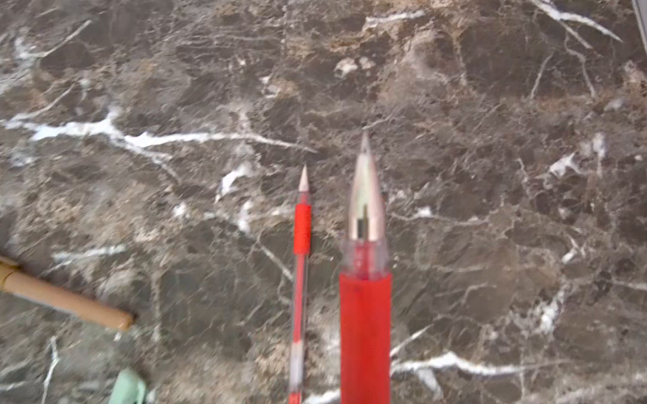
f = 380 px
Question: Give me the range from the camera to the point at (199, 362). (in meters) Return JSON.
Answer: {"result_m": 0.236}

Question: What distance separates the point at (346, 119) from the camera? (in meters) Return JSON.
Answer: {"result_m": 0.258}

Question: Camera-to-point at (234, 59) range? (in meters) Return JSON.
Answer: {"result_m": 0.278}

